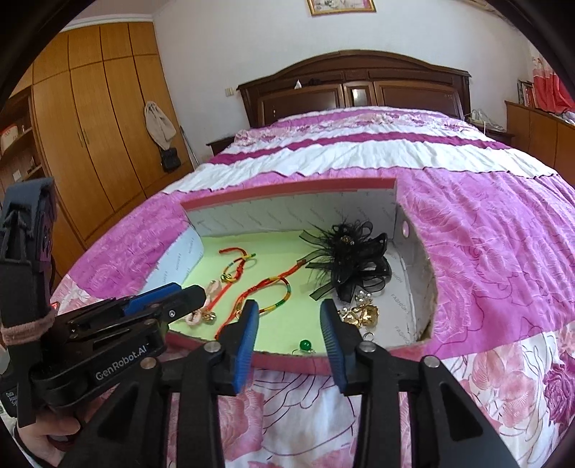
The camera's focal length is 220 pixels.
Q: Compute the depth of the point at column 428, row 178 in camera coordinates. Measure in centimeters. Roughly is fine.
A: ~36 centimeters.
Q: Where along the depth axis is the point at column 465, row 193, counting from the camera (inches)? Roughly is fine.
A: ~11 inches.
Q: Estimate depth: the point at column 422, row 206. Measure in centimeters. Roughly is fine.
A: ~26 centimeters.
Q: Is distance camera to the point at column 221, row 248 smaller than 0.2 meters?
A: Nope.
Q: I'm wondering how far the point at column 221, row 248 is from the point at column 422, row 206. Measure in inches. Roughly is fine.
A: ~11 inches.
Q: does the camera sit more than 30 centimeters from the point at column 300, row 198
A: Nope.
